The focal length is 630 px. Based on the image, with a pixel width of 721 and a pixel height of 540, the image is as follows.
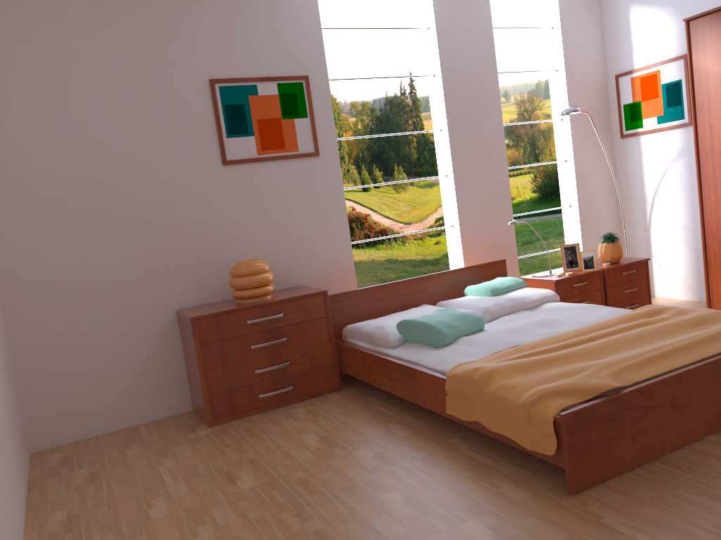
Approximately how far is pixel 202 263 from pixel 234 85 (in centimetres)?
110

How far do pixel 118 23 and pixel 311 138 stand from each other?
1290 mm

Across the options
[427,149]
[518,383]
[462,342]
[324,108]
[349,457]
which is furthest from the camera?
[427,149]

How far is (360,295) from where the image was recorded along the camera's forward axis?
399 centimetres

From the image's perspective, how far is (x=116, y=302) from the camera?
11.7ft

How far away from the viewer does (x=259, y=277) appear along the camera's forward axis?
11.8 feet

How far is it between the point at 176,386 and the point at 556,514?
7.94ft

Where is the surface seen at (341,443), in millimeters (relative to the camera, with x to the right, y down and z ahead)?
(-91, 817, 2940)

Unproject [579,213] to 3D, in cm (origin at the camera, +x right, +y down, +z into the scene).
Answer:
(180, -46, 514)

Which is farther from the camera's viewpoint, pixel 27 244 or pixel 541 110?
pixel 541 110

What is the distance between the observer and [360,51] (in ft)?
21.2

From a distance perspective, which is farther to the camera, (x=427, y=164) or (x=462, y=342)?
(x=427, y=164)

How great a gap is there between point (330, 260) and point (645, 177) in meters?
2.74

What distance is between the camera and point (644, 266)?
4.50 meters

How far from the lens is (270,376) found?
3.58 metres

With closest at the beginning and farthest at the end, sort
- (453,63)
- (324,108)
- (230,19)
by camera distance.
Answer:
(230,19) → (324,108) → (453,63)

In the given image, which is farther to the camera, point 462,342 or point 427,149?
point 427,149

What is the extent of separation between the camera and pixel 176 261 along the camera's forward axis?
3.72 meters

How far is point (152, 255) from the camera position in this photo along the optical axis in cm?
365

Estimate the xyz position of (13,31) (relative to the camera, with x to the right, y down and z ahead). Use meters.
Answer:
(-1.83, -1.26, 3.30)

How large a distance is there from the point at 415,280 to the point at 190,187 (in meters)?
1.55

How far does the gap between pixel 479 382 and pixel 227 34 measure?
2.60 metres

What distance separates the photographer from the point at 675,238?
16.1 ft
